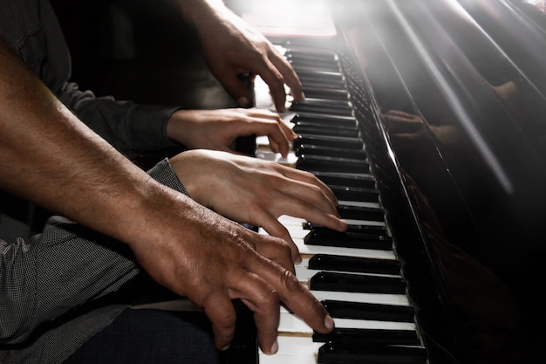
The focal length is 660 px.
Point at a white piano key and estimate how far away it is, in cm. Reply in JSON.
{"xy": [353, 324], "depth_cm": 63.0}
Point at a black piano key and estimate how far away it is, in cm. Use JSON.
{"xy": [368, 336], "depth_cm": 61.6}
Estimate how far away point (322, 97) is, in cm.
92.3
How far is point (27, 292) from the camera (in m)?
0.63
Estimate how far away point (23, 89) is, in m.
0.57
